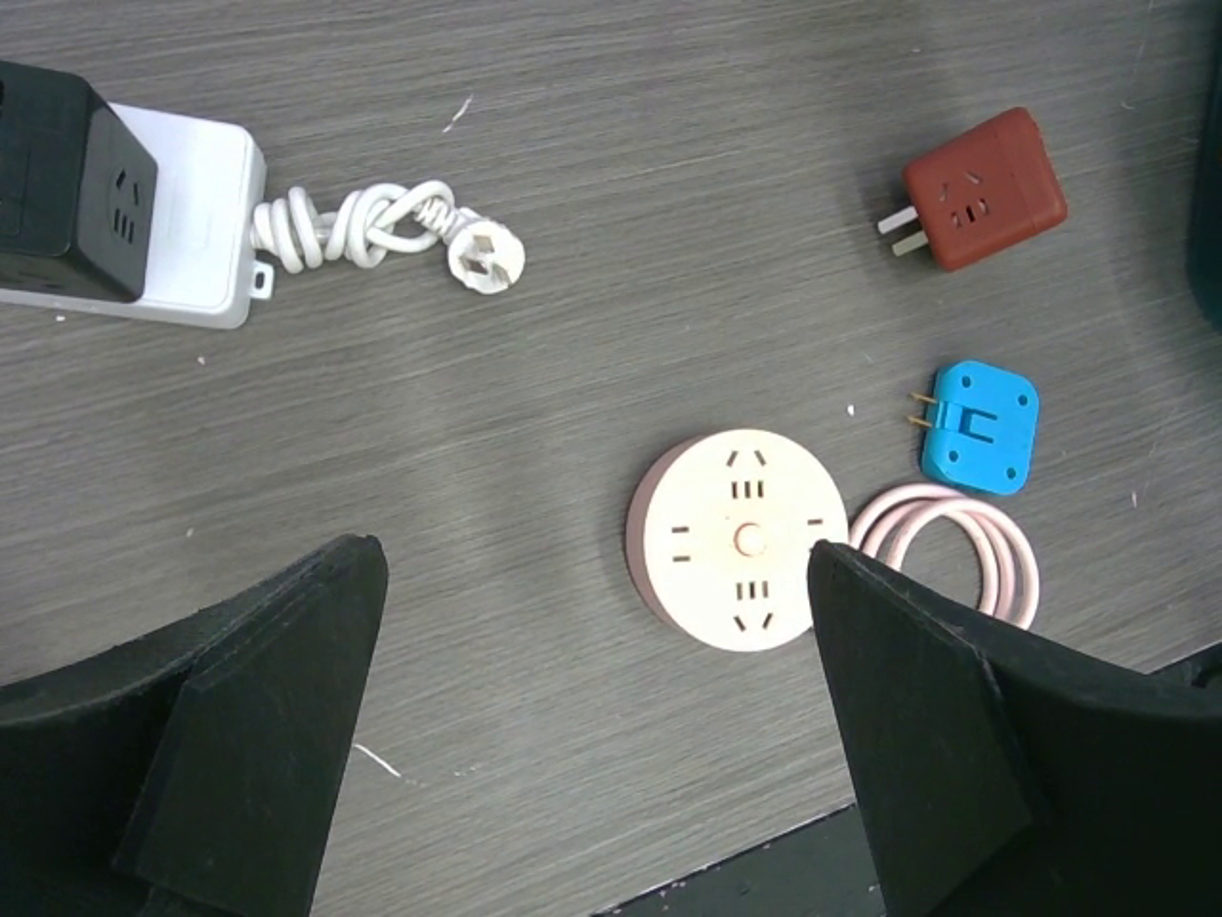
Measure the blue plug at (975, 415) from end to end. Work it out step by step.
Actual size ≈ 6.5 cm
Edge pixels: (962, 485), (985, 363)
Size in the image = sqrt((985 - 962)^2 + (485 - 363)^2) = 124 px
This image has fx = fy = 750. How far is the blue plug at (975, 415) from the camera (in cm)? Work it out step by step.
Depth = focal length * actual size / size in the image = 750 * 6.5 / 124 = 39.3 cm
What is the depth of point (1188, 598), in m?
0.429
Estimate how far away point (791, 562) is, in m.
0.341
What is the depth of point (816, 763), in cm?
36.9
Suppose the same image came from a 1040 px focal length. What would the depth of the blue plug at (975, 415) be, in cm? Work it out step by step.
Depth = focal length * actual size / size in the image = 1040 * 6.5 / 124 = 54.5 cm
